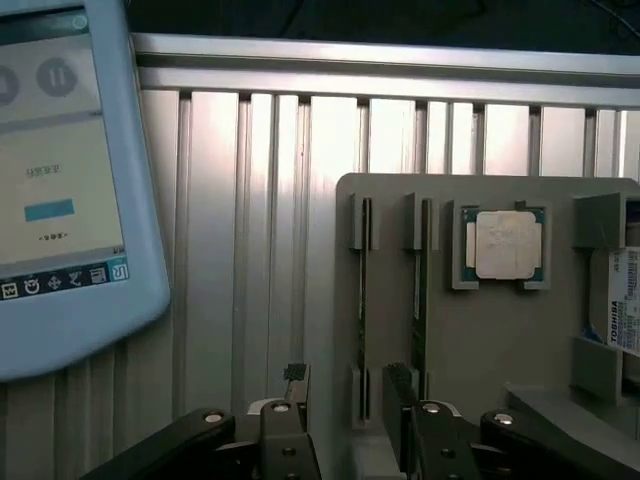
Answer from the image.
Q1. Using depth, how far is pixel (296, 301) from pixel (556, 238)? I need it in centimeters. No need to be exact. Use a full sentence.
A1. The direct distance between pixel (296, 301) and pixel (556, 238) works out to 18 cm.

Q2. What's the straight distance from pixel (243, 344) over to pixel (25, 313)? I need it in centimeters. No need to be exact. Use a full sentence.
A2. Pixel (243, 344) and pixel (25, 313) are 13 cm apart.

Q3. Give me the depth of pixel (141, 146). I need it in centimeters. No need to be exact. Use a full sentence.
A3. The picture puts pixel (141, 146) at a depth of 24 cm.

Q4. Please identify which of pixel (89, 261) and pixel (273, 344) is nearest the camera. Use a full sentence.
A4. The nearer to the camera, of pixel (89, 261) and pixel (273, 344), is pixel (89, 261).

Q5. Checking: how far is pixel (25, 313) from my camera right now? I need it in centimeters. No need to be exact. Use a full sentence.
A5. In this image, the depth of pixel (25, 313) is roughly 23 cm.

Q6. What is the depth value of pixel (296, 301)? I need it in centimeters. No need to be exact. Use a full sentence.
A6. From the viewpoint of this photo, pixel (296, 301) is 27 cm away.

